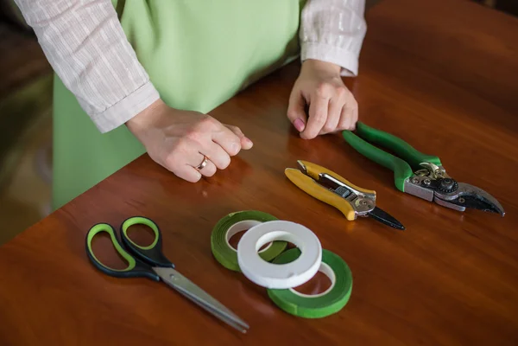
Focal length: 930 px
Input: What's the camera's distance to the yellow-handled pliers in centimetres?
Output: 100.7 centimeters
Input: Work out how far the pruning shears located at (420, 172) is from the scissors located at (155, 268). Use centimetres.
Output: 32.2 centimeters
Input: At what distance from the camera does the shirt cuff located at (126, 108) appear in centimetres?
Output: 106.9 centimeters
